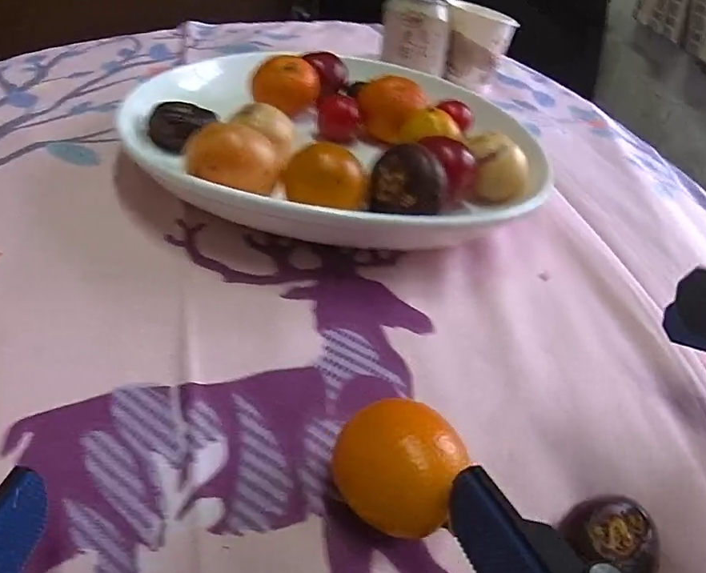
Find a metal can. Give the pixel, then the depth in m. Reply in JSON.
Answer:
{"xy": [414, 29], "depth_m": 0.412}

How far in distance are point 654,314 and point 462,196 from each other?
0.128 m

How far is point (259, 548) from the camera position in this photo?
0.122 m

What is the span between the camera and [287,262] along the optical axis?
21.4 cm

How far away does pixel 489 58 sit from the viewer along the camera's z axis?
0.442 metres

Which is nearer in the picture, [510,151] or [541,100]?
[510,151]

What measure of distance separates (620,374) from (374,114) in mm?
204

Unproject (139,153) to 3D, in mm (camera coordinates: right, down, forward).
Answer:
(-93, -63, 203)

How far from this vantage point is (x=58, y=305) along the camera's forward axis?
0.173m

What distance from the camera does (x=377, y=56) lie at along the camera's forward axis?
504 millimetres

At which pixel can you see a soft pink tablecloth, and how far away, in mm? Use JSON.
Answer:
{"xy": [534, 321], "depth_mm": 217}

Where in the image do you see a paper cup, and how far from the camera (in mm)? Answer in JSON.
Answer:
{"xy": [478, 37], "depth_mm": 427}

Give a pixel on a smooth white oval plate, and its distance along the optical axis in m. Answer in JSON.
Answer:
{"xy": [174, 173], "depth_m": 0.191}

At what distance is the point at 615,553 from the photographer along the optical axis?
4.55 inches

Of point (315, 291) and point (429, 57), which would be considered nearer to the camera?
point (315, 291)

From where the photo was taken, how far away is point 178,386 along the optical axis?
157 millimetres

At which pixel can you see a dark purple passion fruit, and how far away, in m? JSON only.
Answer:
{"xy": [614, 537], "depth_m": 0.119}

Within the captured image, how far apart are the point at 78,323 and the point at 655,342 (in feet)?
0.890

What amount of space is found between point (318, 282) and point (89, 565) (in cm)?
14.1

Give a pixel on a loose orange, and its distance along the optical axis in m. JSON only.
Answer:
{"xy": [394, 477], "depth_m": 0.121}

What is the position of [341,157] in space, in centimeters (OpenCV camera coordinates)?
(-0.4, -5.6, 21.1)

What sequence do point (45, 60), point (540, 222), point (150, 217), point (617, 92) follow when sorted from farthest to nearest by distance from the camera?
1. point (617, 92)
2. point (45, 60)
3. point (540, 222)
4. point (150, 217)

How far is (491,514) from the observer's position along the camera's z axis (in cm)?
9.4
